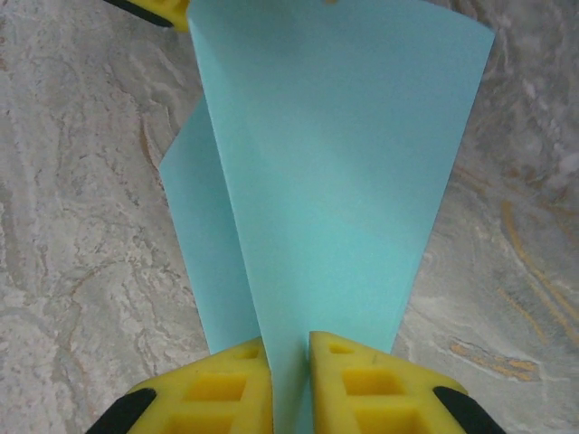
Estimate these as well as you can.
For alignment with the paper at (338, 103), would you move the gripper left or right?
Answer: right
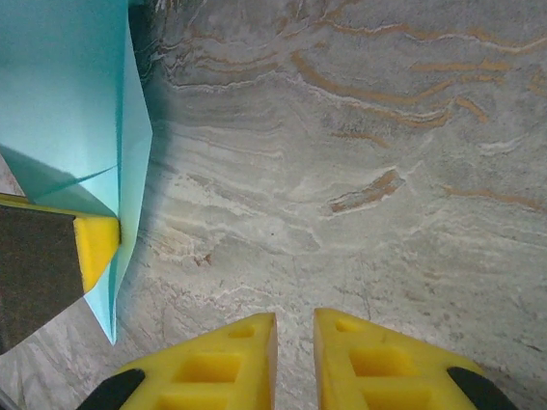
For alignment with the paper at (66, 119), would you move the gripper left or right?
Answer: left
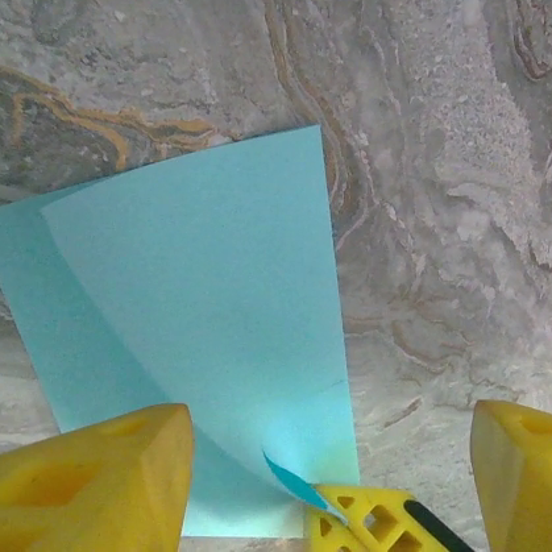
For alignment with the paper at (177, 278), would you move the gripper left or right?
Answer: left
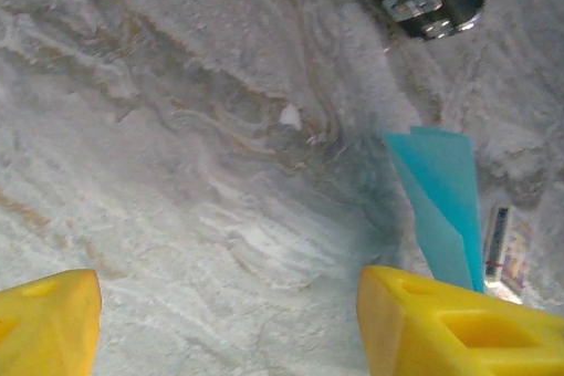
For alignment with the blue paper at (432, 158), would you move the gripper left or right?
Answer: right
